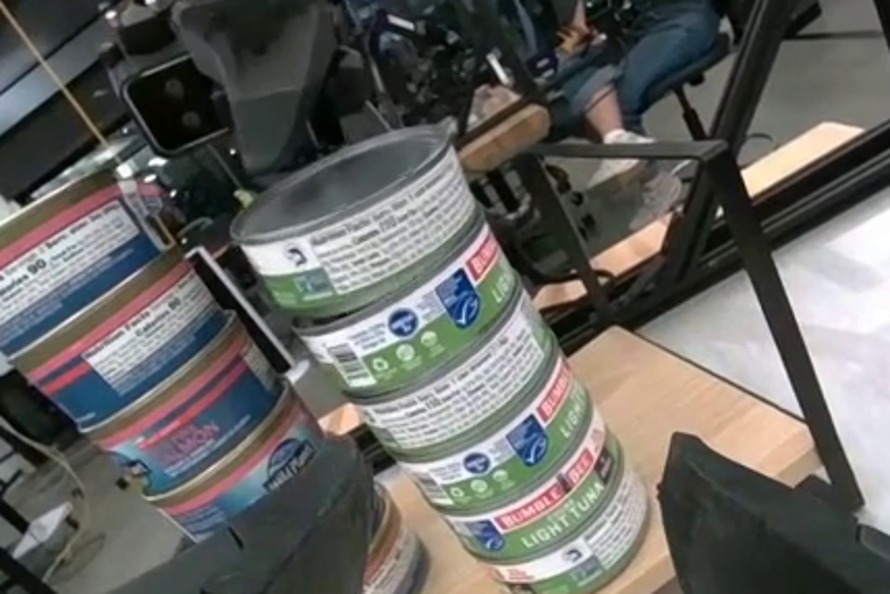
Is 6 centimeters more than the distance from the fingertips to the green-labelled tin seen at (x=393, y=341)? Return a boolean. False
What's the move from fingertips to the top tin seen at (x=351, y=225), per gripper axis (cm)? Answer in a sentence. The fingertips need to go 4.2 centimeters to the left, 2.2 centimeters up and 11.6 centimeters forward.
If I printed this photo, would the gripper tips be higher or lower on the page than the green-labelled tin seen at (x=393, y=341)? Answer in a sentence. The gripper tips are lower in the photo.
